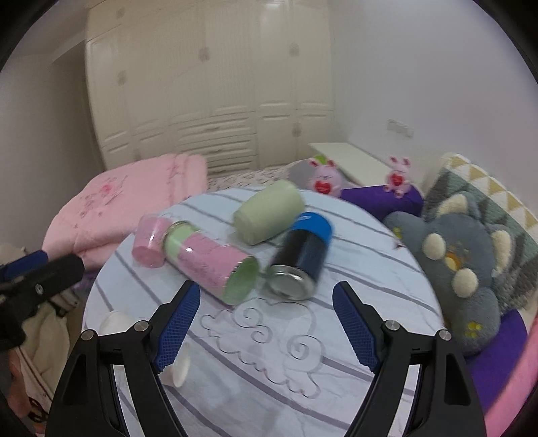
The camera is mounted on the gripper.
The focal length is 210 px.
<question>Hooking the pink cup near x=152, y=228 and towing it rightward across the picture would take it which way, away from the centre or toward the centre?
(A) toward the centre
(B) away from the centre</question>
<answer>(A)</answer>
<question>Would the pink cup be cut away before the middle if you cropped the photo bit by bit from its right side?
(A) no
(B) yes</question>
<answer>(A)</answer>
